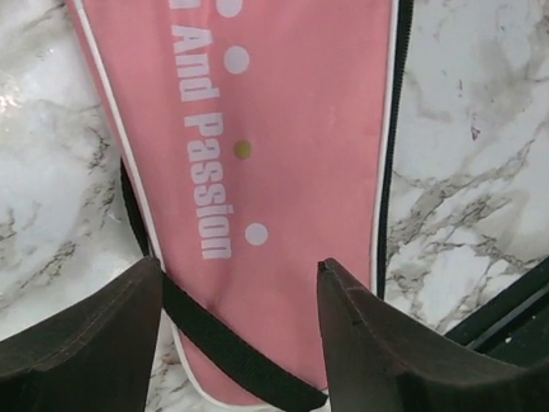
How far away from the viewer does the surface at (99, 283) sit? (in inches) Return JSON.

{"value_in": 9.5}

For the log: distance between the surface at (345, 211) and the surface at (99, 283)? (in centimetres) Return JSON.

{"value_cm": 12.5}

